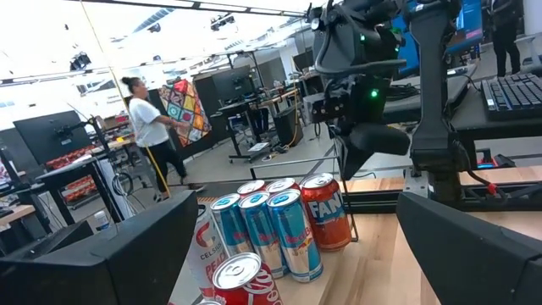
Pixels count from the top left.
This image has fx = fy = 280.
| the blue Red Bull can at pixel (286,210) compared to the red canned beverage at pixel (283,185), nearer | blue Red Bull can |
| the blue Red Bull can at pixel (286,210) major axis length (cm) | 14.0 |
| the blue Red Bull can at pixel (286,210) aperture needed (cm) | 4.9 |
